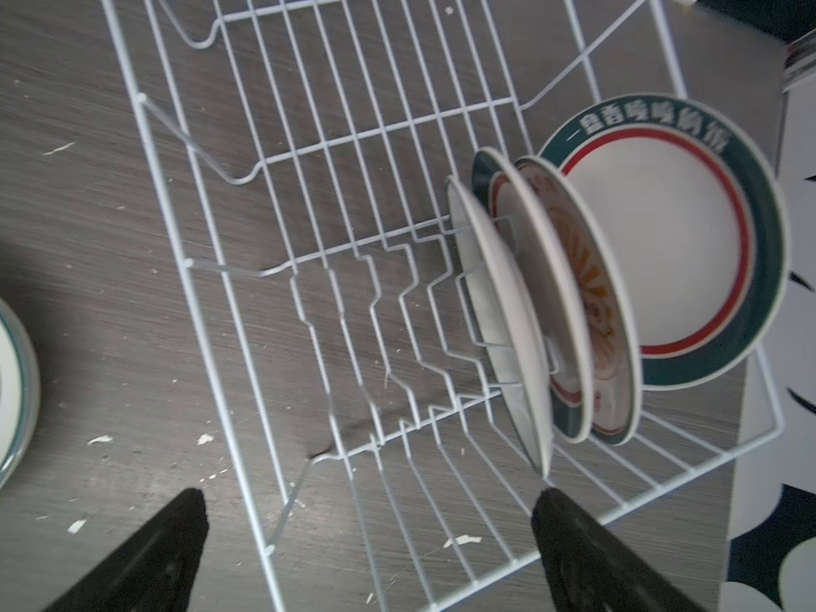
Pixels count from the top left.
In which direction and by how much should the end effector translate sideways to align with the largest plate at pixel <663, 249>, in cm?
right 15.9 centimeters
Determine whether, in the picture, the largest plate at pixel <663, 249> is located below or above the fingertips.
above
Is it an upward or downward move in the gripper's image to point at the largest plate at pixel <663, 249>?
up
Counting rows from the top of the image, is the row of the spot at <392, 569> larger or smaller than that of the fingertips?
larger
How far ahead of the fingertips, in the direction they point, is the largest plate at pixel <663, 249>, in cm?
12.4 centimeters
